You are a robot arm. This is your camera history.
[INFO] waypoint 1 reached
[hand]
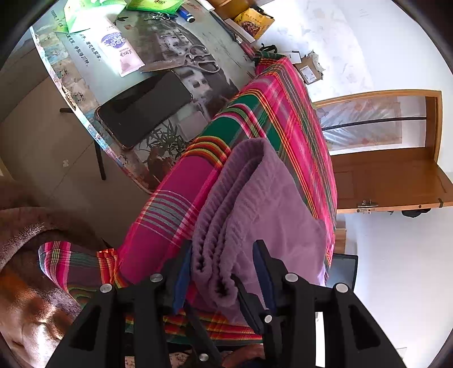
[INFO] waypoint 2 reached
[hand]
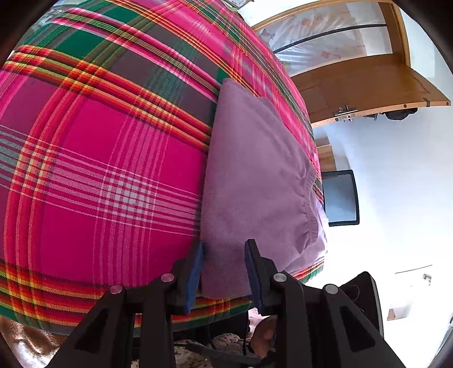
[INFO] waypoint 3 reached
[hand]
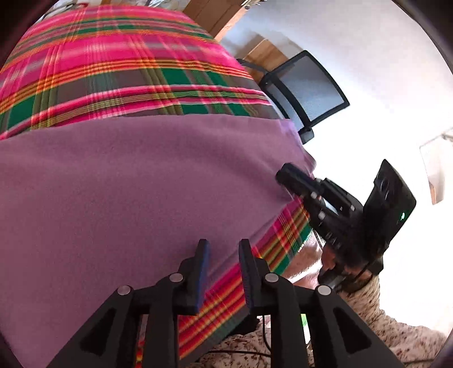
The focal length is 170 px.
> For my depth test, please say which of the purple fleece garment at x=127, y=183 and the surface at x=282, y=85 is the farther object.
The surface at x=282, y=85.
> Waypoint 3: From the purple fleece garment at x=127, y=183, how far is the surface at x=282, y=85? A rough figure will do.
1086 mm.
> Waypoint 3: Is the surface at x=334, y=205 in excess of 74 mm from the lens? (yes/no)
Yes.
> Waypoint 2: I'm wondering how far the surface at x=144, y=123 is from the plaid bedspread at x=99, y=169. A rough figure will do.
48 mm.
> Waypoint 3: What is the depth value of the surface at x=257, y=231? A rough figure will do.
171 mm.
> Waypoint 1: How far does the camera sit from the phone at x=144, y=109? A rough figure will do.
208 mm.
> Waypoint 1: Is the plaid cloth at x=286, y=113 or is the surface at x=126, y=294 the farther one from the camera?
The plaid cloth at x=286, y=113.
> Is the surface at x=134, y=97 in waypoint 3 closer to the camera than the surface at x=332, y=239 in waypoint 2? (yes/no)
Yes.
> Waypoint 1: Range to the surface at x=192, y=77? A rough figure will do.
280 mm.
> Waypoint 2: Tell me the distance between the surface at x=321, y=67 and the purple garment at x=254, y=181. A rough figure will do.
2060 mm.
